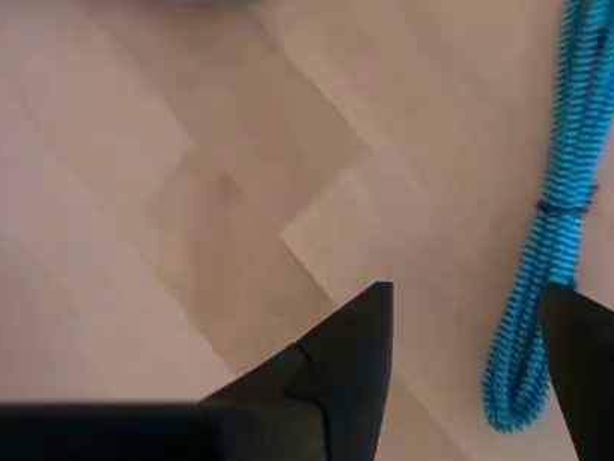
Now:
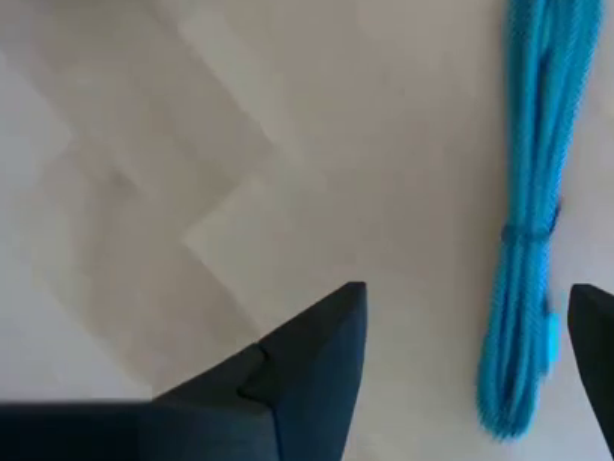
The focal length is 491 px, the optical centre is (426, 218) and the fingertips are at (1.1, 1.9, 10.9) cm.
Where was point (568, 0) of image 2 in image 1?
out of view
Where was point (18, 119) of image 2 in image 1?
[147, 131]
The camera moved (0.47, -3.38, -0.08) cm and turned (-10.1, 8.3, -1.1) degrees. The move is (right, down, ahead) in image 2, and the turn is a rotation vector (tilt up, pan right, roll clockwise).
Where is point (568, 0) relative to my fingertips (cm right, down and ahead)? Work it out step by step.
Match in image 1: out of view, so can't triangulate
Estimated depth ≈ 15.6 cm
Right of the camera = (x - centre x) * depth / focal length = (568 - 426) * 15.6 / 491 = 4.5 cm
Down from the camera = (y - centre y) * depth / focal length = (0 - 218) * 15.6 / 491 = -6.9 cm
Offset = (right, down, depth) - fingertips = (4.5, -6.9, 15.6) - (1.1, 1.9, 10.9) = (3.4, -8.8, 4.7) cm
Between the fingers? no
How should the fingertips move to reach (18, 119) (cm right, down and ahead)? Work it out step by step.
Match in image 1: (147, 131)
Lens distortion: small
Without the rotation = (147, 131) rotated by (10.1, -8.3, 1.1) degrees = (28, 16)
Disparity in y = 16 - 119 = -103 px
Pixels from centre = 16 - 218 = -202 px
Depth = (focal length * move down - pixels from centre * move ahead) / disparity = (491 * (-3.38) - (-202) * (-0.08)) / (-103) = (-1659.58 - 16.16) / (-103) = -1675.74 / (-103) = 16.3 cm
Right of the camera ≈ -13.7 cm
Down from the camera ≈ -3.3 cm
Offset = (right, down, depth) - fingertips = (-13.7, -3.3, 16.3) - (1.1, 1.9, 10.9) = (-14.8, -5.2, 5.4) cm
Between the fingers? no
